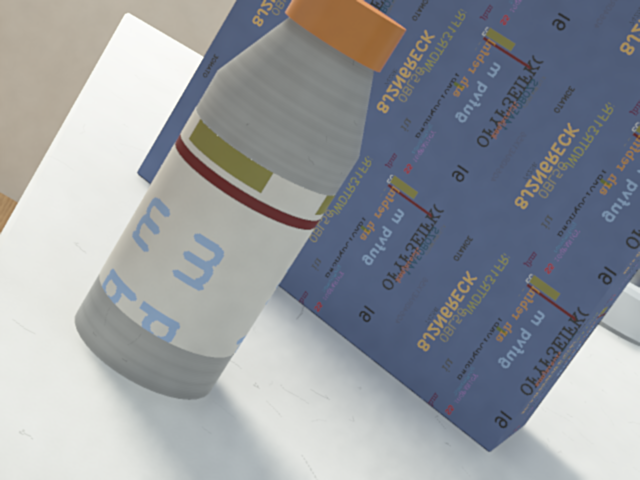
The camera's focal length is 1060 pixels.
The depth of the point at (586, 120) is 38.3 cm.
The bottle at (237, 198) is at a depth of 27.4 cm.
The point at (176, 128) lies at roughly 45.0 cm from the camera.
